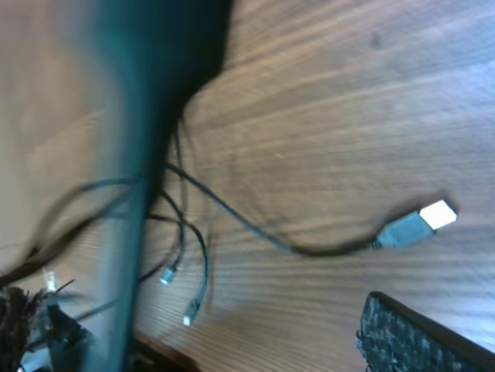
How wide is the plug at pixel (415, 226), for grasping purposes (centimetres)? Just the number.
1.5
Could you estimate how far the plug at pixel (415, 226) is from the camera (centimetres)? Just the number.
19.1
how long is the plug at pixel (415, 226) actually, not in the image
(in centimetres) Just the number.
4.4
